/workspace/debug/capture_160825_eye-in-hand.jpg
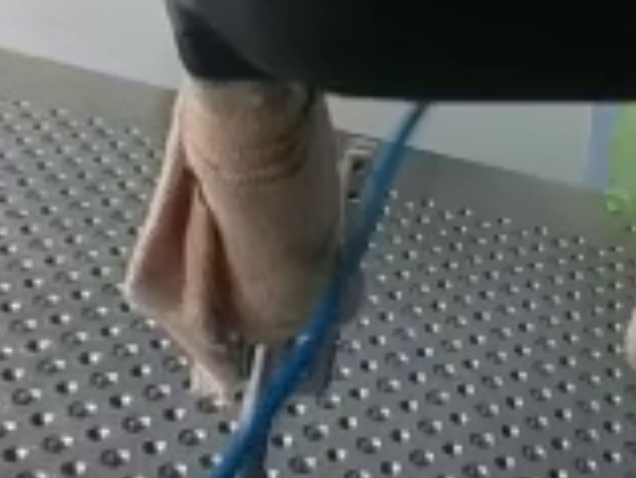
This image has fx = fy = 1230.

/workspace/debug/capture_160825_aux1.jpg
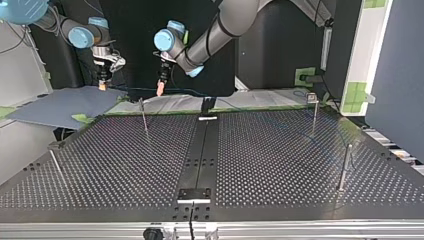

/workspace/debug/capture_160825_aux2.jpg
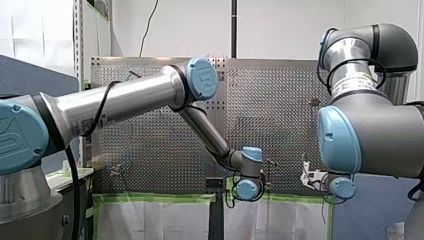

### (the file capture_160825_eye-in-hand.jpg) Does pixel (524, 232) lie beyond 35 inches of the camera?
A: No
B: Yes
A: No

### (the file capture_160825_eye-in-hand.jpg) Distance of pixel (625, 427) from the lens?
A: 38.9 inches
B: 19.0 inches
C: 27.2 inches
B: 19.0 inches

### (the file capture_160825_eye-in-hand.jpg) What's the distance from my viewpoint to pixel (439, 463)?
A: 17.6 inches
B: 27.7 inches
A: 17.6 inches

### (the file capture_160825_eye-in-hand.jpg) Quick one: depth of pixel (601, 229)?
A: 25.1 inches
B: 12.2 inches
A: 25.1 inches

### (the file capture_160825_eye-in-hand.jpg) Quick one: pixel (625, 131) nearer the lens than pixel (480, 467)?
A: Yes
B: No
B: No

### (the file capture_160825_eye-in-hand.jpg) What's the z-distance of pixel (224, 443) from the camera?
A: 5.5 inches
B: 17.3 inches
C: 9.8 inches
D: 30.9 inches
B: 17.3 inches

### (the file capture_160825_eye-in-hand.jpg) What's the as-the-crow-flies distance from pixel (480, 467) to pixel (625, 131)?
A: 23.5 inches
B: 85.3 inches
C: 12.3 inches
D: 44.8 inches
C: 12.3 inches

